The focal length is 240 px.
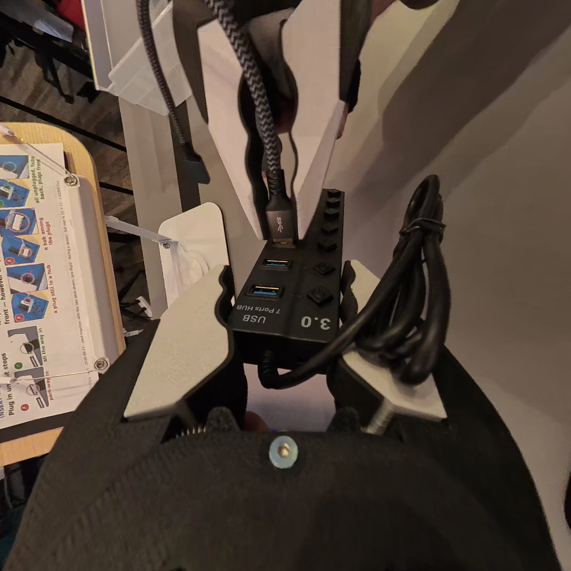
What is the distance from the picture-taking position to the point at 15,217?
239 mm

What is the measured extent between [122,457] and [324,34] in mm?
160

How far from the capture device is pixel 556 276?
0.670ft

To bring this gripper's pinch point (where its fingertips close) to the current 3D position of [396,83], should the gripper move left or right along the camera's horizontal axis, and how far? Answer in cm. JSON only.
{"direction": "right", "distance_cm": 11.6}

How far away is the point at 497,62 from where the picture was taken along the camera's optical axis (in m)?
0.212

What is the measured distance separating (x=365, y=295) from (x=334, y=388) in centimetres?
4.2

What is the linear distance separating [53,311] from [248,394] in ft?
0.877

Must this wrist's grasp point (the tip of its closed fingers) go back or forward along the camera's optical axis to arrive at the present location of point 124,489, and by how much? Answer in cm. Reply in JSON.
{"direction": "back", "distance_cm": 9.9}

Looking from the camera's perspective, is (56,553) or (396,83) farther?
(396,83)

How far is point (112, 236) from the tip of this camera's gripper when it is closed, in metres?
2.092

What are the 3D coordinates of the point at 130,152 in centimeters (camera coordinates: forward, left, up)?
(48.8, 31.6, 27.1)

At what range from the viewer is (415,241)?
0.085 meters

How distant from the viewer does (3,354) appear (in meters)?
0.232

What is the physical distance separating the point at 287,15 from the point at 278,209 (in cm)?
9.2

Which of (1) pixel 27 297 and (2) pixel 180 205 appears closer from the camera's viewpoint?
(1) pixel 27 297

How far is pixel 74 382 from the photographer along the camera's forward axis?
0.799 ft

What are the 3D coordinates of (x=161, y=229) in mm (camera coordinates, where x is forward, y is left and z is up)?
(451, 233, 106)

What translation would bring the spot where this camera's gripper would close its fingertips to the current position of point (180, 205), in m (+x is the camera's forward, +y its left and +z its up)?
(0.283, 0.187, 0.131)

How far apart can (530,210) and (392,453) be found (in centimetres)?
27.0

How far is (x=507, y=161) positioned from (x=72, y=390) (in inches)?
18.45

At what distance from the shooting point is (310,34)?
10.3 cm

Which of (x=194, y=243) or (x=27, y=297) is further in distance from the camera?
(x=194, y=243)

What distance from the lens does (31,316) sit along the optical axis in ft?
0.782

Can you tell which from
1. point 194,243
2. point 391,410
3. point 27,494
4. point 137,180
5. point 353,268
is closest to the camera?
point 391,410

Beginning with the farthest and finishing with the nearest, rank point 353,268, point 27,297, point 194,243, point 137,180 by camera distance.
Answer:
point 137,180 → point 194,243 → point 27,297 → point 353,268

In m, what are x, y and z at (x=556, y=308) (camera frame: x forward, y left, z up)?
(0.206, -0.233, -0.020)

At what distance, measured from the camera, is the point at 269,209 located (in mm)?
128
